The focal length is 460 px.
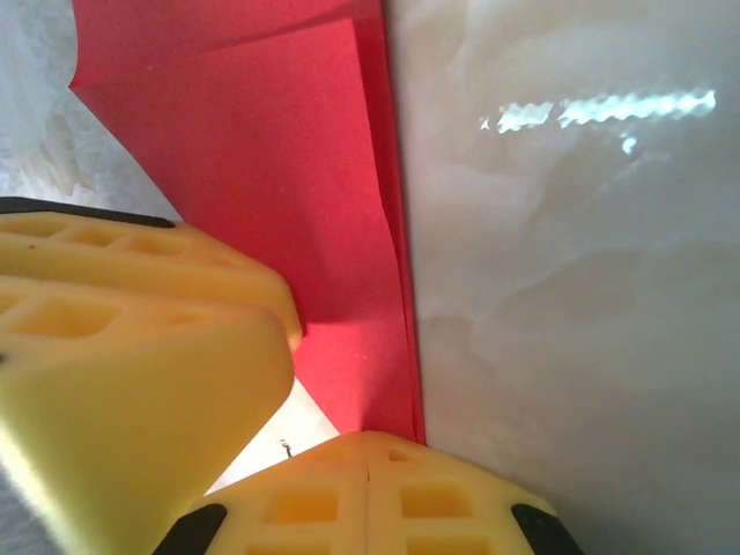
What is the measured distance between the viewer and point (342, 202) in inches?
2.81

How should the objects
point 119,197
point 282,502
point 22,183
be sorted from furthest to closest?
point 22,183
point 119,197
point 282,502

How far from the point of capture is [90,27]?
0.10 meters

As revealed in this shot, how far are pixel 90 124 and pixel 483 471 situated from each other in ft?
0.44

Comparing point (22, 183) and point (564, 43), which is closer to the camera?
point (564, 43)

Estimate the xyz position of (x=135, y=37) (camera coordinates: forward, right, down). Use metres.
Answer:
(0.091, -0.048, -0.050)

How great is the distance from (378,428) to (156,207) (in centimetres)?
8.0

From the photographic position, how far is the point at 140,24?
0.292 feet

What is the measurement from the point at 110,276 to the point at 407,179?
5.8cm

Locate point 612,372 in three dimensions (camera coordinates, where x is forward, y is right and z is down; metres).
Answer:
(0.053, 0.029, 0.011)

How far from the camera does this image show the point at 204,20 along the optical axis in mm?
76

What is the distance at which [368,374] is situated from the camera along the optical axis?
0.08 meters

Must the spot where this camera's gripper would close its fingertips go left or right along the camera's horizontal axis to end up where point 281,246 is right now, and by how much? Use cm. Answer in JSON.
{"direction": "left", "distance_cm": 1.7}

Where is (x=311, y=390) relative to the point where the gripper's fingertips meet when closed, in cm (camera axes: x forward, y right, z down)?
(0.5, -1.3, -1.2)

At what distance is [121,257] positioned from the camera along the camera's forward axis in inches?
3.30

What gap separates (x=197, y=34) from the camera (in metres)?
0.08

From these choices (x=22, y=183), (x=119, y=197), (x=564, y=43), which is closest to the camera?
(x=564, y=43)

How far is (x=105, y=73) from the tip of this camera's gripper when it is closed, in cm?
10.5

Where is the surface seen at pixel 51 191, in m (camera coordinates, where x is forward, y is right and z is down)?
(0.174, -0.123, -0.035)

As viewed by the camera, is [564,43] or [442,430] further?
[442,430]

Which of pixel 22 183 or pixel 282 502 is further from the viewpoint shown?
pixel 22 183

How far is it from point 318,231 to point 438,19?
37 millimetres

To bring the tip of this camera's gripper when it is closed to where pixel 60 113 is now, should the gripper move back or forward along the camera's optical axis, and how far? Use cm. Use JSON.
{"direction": "forward", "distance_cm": 4.7}

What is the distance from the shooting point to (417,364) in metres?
0.07

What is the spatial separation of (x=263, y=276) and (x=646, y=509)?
0.07 m

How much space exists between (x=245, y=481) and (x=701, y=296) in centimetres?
6.5

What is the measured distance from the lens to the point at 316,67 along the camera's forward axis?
0.06 meters
